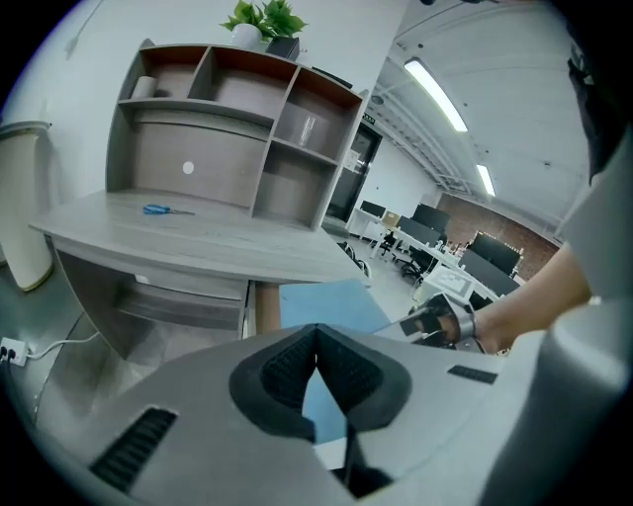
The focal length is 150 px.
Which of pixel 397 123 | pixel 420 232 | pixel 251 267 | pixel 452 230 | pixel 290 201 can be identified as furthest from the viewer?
pixel 452 230

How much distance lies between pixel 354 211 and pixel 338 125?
3.450m

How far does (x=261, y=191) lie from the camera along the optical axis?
1.902 feet

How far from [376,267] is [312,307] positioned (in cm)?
280.5

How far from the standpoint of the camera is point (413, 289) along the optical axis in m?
2.419

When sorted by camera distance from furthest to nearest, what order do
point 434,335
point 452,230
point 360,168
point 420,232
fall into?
point 452,230 > point 360,168 > point 420,232 > point 434,335

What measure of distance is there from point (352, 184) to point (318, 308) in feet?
12.824

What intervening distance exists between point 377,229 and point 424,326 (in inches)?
177.14

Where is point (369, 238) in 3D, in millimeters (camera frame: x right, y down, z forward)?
(1620, -383, 4338)

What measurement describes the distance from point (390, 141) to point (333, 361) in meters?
4.590

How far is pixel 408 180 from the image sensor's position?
3.740 metres

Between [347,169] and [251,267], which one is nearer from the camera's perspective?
[251,267]

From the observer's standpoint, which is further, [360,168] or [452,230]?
[452,230]

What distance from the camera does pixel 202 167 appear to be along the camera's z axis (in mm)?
458

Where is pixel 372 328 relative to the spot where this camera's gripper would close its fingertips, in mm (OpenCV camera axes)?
(68, 50, 69)

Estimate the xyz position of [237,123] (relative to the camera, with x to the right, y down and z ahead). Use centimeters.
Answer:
(-28.4, -47.1, 40.7)

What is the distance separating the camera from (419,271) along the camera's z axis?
9.008ft

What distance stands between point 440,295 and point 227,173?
0.717 meters

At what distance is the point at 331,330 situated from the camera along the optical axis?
0.097m

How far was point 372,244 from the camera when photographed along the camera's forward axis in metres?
4.182

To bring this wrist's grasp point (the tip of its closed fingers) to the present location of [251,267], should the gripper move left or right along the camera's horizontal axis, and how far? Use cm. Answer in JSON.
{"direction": "left", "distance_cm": 12.4}

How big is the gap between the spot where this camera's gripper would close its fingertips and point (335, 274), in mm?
241

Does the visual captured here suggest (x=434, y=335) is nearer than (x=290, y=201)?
Yes

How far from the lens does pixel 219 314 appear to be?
22.30 inches

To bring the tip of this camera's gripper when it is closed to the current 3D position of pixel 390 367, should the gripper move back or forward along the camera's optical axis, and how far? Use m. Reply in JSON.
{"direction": "back", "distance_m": 0.061}

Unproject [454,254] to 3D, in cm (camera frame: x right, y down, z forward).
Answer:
(191.7, 4.4, 162.2)

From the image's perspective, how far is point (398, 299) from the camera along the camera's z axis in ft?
6.258
